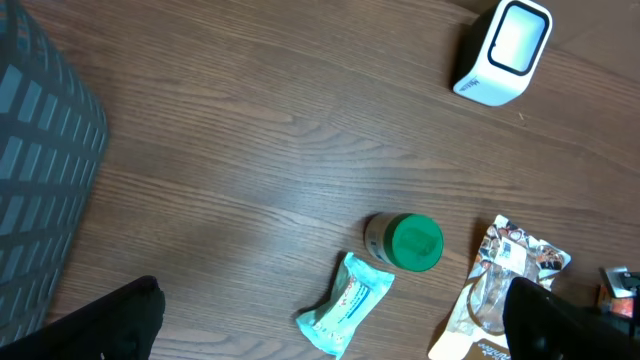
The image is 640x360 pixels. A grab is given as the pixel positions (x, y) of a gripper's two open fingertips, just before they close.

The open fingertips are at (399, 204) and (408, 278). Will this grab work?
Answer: Yes

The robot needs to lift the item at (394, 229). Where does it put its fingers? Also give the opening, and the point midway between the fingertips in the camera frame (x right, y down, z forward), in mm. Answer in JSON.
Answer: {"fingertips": [[399, 276], [411, 206]], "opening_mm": 85, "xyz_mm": [102, 73, 395]}

